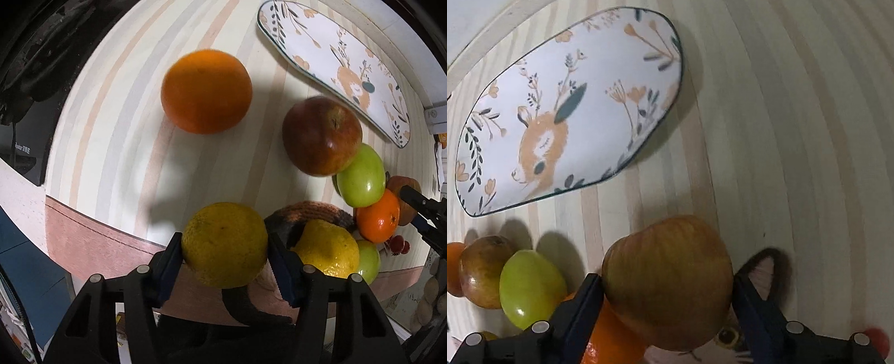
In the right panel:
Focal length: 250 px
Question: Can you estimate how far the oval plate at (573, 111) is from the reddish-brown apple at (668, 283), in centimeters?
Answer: ~15.6 cm.

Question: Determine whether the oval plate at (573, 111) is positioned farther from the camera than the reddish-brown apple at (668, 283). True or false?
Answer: True.

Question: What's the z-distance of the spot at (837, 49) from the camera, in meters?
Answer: ~0.137 m.

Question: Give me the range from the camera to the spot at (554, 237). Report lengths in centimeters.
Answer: ~17.9 cm.

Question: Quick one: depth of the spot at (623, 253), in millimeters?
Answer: ~102 mm.

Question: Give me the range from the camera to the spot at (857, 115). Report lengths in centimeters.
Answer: ~12.7 cm.

